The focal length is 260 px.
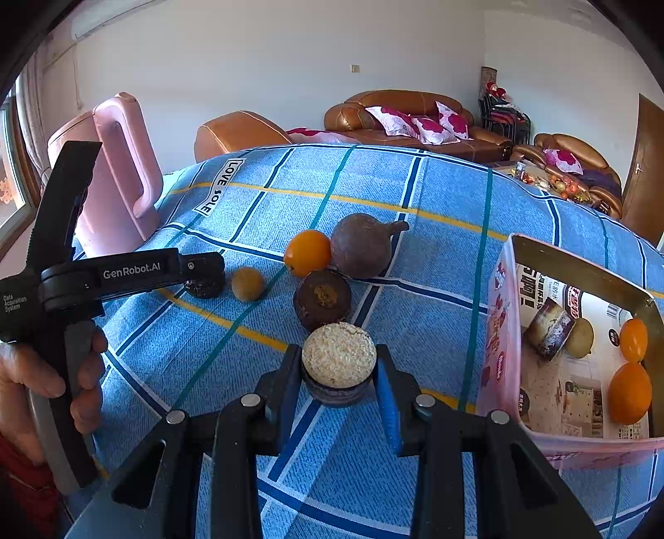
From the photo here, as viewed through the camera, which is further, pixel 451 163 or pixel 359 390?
pixel 451 163

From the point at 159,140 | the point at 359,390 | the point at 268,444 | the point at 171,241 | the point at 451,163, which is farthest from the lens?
the point at 159,140

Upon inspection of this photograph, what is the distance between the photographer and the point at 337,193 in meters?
0.24

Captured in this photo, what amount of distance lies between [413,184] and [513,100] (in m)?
4.07

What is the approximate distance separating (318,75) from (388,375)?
2.55 meters

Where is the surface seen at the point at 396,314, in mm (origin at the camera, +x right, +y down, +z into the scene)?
(42, 20, 168)

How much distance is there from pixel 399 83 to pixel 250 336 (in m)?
3.05

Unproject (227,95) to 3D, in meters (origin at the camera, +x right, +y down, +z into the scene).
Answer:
(-0.863, -1.534, 1.491)

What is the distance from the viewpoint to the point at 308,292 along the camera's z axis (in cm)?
15.8

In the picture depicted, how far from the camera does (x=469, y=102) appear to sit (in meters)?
2.58

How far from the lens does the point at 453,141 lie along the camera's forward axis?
193.6cm

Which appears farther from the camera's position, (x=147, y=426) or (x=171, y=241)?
(x=171, y=241)

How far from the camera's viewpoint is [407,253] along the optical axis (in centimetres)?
20.9

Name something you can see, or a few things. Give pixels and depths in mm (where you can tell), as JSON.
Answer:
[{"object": "tan fruit", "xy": [581, 338]}, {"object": "dark fruit", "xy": [206, 288], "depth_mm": 181}, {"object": "pink box", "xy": [498, 332], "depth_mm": 123}]

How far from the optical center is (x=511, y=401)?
0.253 ft

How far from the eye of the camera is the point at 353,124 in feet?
6.12

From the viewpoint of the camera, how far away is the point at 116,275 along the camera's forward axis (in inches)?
3.45

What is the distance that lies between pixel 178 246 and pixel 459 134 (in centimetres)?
288.6
